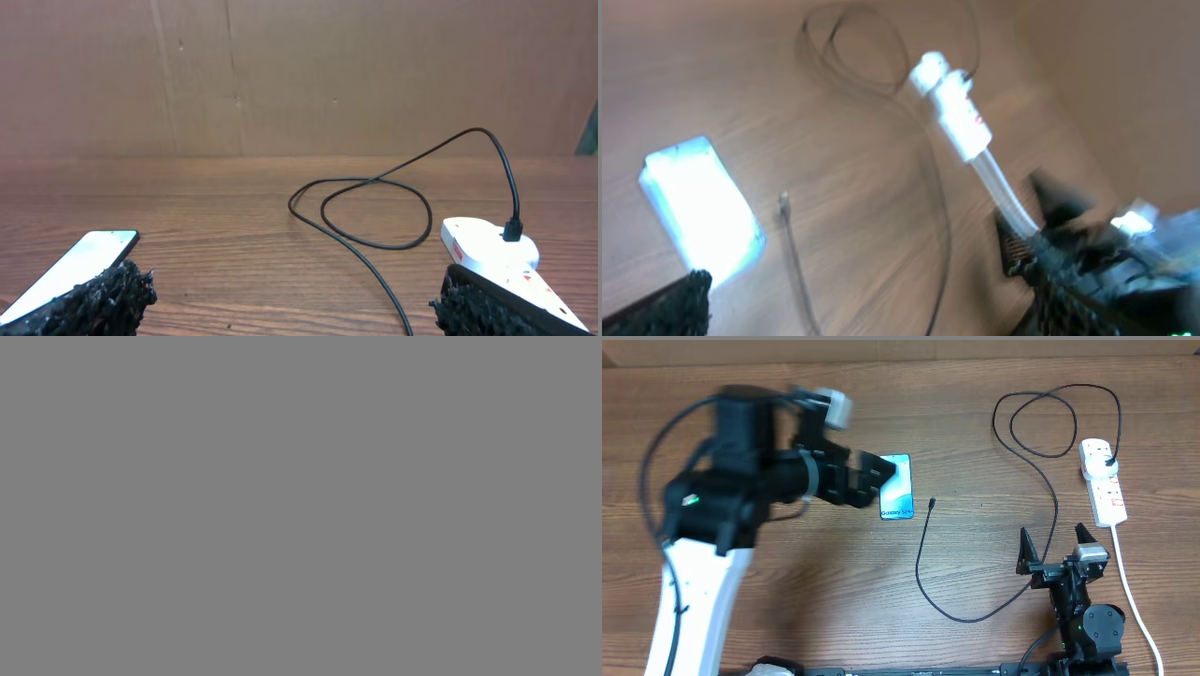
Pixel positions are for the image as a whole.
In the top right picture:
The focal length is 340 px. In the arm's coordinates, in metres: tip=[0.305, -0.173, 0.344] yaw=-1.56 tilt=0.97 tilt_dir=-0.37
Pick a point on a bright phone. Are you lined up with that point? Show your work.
Bright phone: pixel (702, 207)
Spot straight below the gripper: (725, 314)
Offset right in the image ≈ -0.047 m
Offset up in the image ≈ 0.115 m
Image right, in the arm's axes = (cos(yaw), sin(yaw)) = (cos(-1.56), sin(-1.56)) = (0.011, -1.000)
Image up, in the arm's axes = (-sin(yaw), cos(yaw)) = (1.000, 0.011)
Move = offset right × image right + offset up × image up = -0.047 × (0.011, -1.000) + 0.115 × (1.000, 0.011) = (0.114, 0.048) m
Goal = tip + move = (0.305, -0.173) + (0.114, 0.048) = (0.419, -0.125) m
Distance to move = √(0.114² + 0.048²) = 0.124 m
Lined up (within 0.02 m)? 0.124 ≥ 0.02, so no
